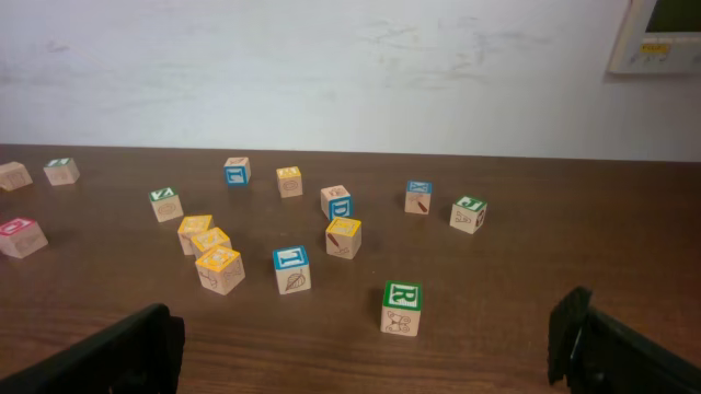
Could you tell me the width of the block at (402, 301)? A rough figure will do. 29 mm
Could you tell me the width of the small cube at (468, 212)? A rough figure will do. 36 mm
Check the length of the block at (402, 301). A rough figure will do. 42 mm
